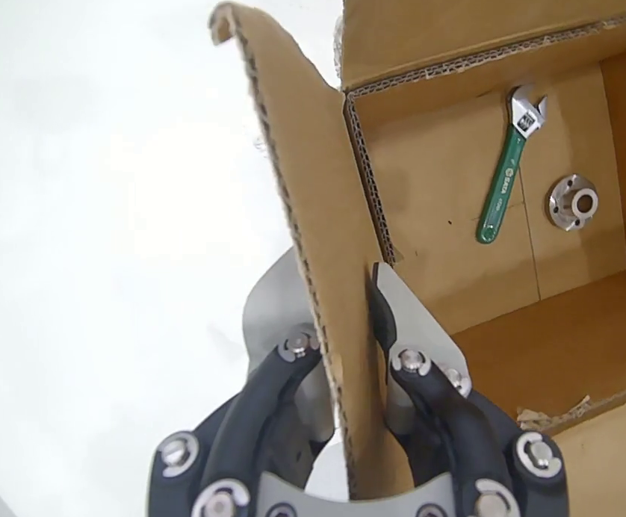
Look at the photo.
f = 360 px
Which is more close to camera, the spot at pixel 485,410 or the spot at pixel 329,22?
the spot at pixel 485,410

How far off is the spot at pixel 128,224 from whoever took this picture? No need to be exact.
~32 centimeters

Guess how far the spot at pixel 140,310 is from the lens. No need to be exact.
~32 centimeters

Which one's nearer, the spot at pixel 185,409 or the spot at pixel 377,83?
the spot at pixel 377,83

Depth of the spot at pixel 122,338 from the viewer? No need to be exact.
~32 centimeters

